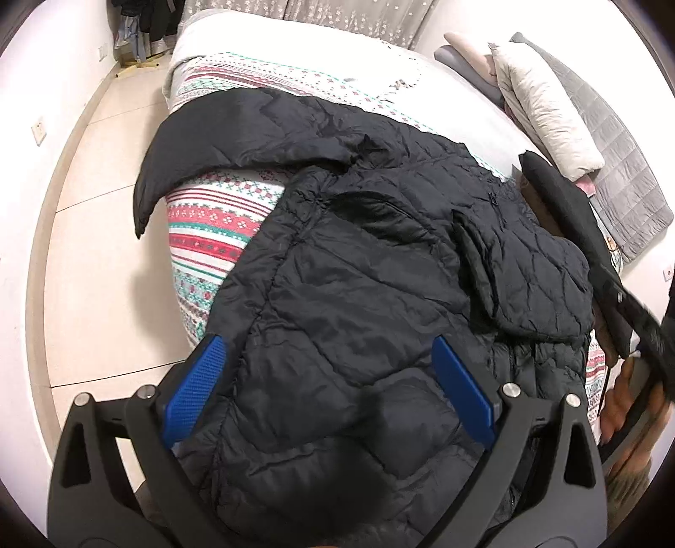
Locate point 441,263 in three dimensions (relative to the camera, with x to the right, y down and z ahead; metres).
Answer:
(0.098, -0.004, 0.214)

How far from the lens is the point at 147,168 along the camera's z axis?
0.253 metres

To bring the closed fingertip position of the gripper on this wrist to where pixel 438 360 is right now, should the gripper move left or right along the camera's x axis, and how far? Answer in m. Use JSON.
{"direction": "right", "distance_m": 0.049}

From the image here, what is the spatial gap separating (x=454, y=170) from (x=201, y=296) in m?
0.354

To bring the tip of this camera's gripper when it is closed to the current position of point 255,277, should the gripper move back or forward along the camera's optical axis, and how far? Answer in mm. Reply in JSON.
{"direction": "forward", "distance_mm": 27}

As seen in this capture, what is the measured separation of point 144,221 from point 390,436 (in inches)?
13.51

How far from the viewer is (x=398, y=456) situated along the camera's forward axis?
119 millimetres

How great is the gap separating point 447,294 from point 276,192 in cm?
17.1

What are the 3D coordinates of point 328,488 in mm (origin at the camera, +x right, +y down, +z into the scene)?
(-1, 121, 103)

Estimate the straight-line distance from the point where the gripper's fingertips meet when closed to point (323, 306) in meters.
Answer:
0.031

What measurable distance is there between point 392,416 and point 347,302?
78mm

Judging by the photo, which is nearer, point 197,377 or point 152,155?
point 197,377

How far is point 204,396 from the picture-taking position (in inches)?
3.28

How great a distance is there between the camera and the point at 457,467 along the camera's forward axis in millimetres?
121

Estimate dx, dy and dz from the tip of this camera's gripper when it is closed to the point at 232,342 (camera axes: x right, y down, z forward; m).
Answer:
(-0.054, 0.007, 0.005)

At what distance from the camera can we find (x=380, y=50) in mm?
782

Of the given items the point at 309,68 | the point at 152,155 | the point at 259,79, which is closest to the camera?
the point at 152,155

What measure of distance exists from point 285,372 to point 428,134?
0.396 m

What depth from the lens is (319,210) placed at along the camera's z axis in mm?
195

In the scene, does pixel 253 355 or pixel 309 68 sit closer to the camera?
pixel 253 355

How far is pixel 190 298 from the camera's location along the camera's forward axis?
0.179m

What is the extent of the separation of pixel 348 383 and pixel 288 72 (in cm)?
52.5

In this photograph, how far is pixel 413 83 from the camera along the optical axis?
2.050 ft

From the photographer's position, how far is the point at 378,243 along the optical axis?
0.662ft

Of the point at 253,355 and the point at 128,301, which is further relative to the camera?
the point at 128,301

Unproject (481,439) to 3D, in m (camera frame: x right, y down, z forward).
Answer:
(0.049, 0.055, 0.059)

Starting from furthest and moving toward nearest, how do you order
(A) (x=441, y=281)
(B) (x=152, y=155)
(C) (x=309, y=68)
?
(C) (x=309, y=68) → (B) (x=152, y=155) → (A) (x=441, y=281)
